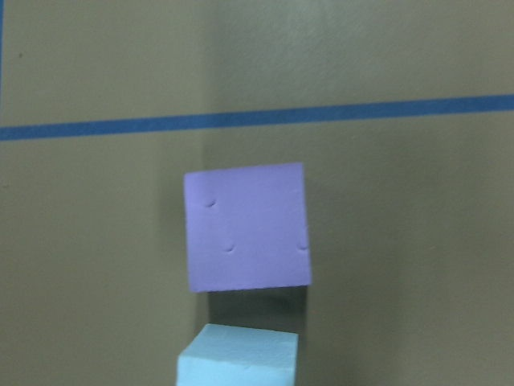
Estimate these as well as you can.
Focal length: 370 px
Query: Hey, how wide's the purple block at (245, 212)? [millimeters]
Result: Best guess: 60 mm.
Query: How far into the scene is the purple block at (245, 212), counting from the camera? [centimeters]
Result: 18.5 cm or so.
